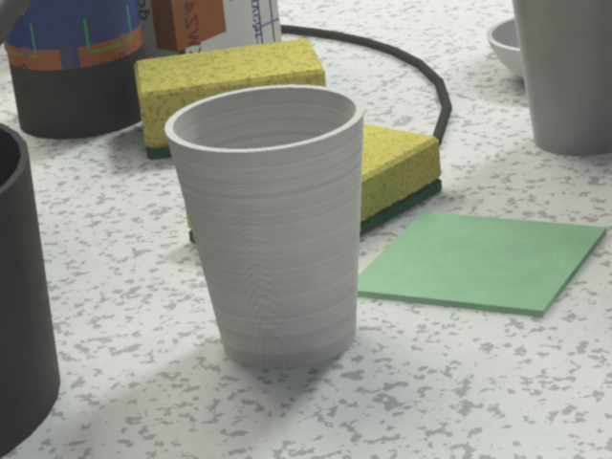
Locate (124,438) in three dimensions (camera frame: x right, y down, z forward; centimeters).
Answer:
(-6.6, 7.6, 64.1)

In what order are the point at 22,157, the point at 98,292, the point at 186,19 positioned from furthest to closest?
1. the point at 186,19
2. the point at 98,292
3. the point at 22,157

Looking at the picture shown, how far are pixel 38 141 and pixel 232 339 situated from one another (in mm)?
319

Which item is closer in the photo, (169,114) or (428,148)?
(428,148)

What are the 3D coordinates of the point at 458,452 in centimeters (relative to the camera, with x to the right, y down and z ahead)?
(5.3, 7.8, 60.8)

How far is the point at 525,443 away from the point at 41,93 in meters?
0.438

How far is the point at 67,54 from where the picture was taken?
3.098ft

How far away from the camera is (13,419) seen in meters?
0.640

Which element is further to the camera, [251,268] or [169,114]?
[169,114]

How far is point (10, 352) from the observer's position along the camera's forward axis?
0.633 metres

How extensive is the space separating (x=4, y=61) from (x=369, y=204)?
0.405 meters

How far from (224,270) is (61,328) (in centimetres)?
10.3

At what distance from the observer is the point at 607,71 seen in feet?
2.759

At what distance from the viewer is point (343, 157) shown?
651mm

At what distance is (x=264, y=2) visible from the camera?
104.9 centimetres

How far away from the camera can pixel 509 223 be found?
2.575ft

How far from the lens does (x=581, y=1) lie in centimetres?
82.3
